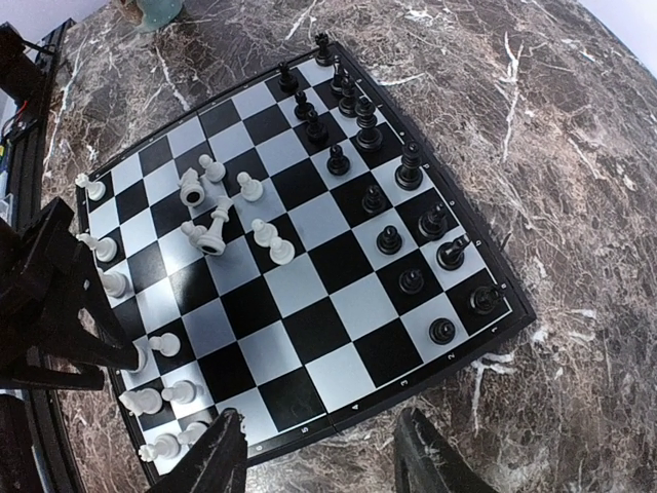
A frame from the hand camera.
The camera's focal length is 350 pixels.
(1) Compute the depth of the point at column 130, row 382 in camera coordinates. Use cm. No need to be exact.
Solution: 21 cm.
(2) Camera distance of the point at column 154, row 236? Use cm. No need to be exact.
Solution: 25 cm.
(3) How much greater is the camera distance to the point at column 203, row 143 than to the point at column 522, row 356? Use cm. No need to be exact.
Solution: 7 cm.
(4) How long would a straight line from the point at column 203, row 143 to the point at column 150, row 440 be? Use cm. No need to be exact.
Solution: 23 cm.
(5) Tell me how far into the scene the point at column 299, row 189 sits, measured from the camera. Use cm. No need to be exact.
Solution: 24 cm.
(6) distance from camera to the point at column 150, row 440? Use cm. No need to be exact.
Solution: 20 cm.
